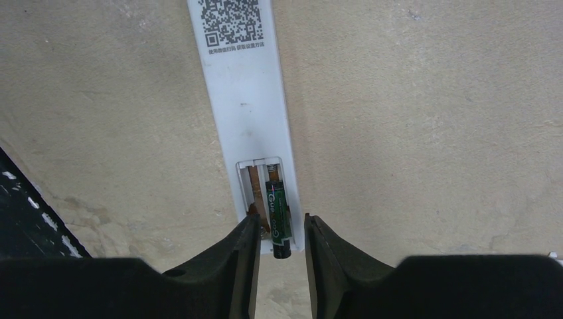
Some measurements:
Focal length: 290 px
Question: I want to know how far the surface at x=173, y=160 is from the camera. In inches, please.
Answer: Close to 6.7 in.

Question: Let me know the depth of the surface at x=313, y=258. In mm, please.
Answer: 120 mm or so.

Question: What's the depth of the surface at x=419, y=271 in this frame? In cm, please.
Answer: Looks like 3.6 cm.

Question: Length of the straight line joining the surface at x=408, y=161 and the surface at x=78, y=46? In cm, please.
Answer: About 19.0 cm, straight-line.

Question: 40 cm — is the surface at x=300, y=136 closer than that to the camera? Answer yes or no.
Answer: Yes

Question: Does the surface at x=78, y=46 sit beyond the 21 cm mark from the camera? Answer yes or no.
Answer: No

